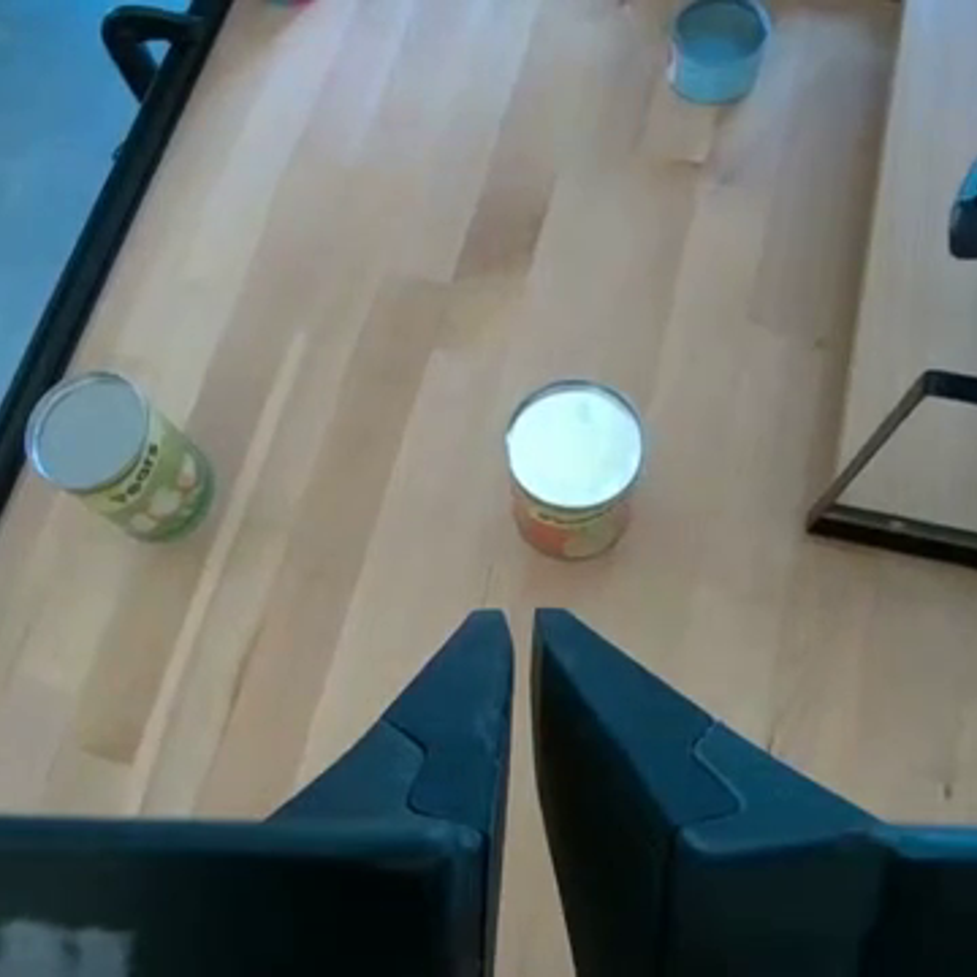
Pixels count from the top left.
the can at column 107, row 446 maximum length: 112 mm
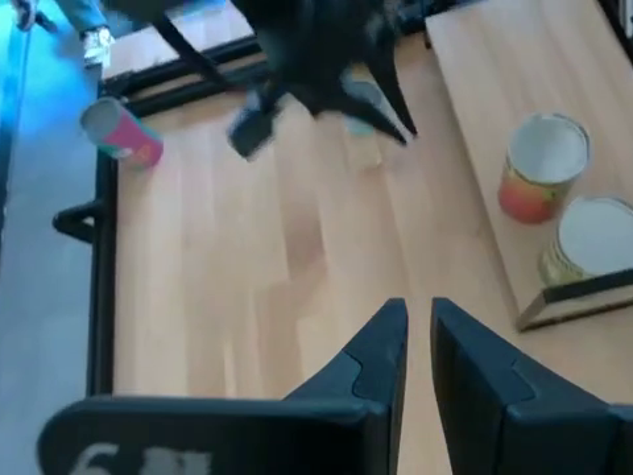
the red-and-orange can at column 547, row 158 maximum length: 107 mm
